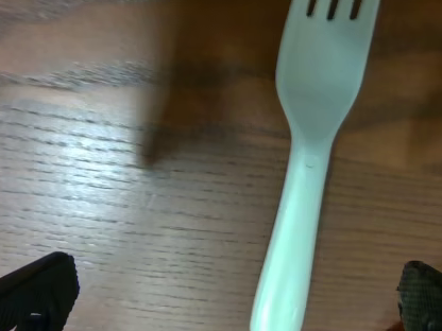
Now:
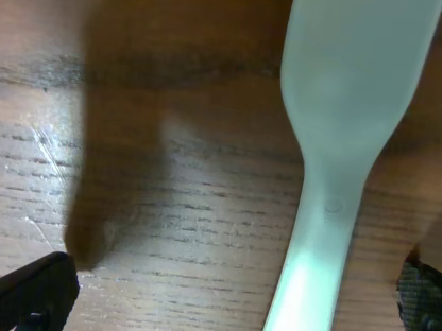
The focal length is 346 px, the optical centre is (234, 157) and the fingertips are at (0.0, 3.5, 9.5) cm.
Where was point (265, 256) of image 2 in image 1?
[263, 211]
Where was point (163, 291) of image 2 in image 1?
[184, 244]
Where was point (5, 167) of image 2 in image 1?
[79, 143]
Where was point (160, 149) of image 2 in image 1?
[191, 129]
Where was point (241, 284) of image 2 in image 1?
[245, 236]
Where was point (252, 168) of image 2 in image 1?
[254, 142]
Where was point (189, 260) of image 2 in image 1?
[206, 216]
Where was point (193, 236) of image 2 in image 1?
[210, 196]
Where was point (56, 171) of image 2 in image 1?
[115, 146]
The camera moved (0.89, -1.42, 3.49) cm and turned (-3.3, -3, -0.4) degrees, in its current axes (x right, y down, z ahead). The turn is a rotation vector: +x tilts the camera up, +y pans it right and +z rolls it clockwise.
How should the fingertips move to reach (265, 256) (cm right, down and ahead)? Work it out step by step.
Same point in image 1: (263, 211)
Lens distortion: small
Without the rotation = (263, 211) rotated by (3.3, 3, 0.4) degrees = (281, 191)
Parallax in y = 191 - 256 = -65 px
Pixels from centre = 191 - 157 = 34 px
Depth = (focal length * move down - pixels from centre * move ahead) / parallax = (346 * (-1.42) - 34 * 3.49) / (-65) = (-491.32 - 118.66) / (-65) = -609.98 / (-65) = 9.4 cm
Right of the camera = (x - centre x) * depth / focal length = (265 - 234) * 9.4 / 346 = 0.8 cm
Down from the camera = (y - centre y) * depth / focal length = (256 - 157) * 9.4 / 346 = 2.7 cm
From the fingertips = (right, down, depth) - fingertips = (0.8, 2.7, 9.4) - (0.0, 3.5, 9.5) = (0.8, -0.8, -0.1) cm
If I closed now, would that point be between the fingertips? yes
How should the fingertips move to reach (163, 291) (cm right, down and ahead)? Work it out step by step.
Same point in image 1: (184, 244)
Lens distortion: small
Without the rotation = (184, 244) rotated by (3.3, 3, 0.4) degrees = (202, 222)
Parallax in y = 222 - 291 = -69 px
Pixels from centre = 222 - 157 = 65 px
Depth = (focal length * move down - pixels from centre * move ahead) / parallax = (346 * (-1.42) - 65 * 3.49) / (-69) = (-491.32 - 226.85) / (-69) = -718.17 / (-69) = 10.4 cm
Right of the camera = (x - centre x) * depth / focal length = (163 - 234) * 10.4 / 346 = -2.1 cm
Down from the camera = (y - centre y) * depth / focal length = (291 - 157) * 10.4 / 346 = 4.0 cm
From the fingertips = (right, down, depth) - fingertips = (-2.1, 4.0, 10.4) - (0.0, 3.5, 9.5) = (-2.1, 0.5, 0.9) cm
If I closed now, would that point be between the fingertips? maybe
